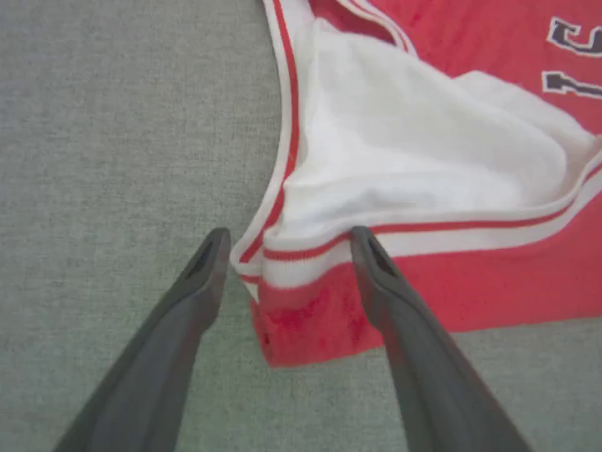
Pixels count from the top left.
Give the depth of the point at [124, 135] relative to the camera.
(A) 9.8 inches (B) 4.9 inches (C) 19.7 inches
B
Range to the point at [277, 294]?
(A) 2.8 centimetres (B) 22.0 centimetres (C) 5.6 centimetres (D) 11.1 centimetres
D
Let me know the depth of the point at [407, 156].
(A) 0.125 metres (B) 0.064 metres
A
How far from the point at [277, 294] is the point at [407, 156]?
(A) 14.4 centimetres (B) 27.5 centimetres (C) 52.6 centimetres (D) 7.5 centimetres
D
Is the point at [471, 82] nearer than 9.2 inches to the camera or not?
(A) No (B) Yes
B
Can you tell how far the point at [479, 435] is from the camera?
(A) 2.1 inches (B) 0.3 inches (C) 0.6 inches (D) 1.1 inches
A
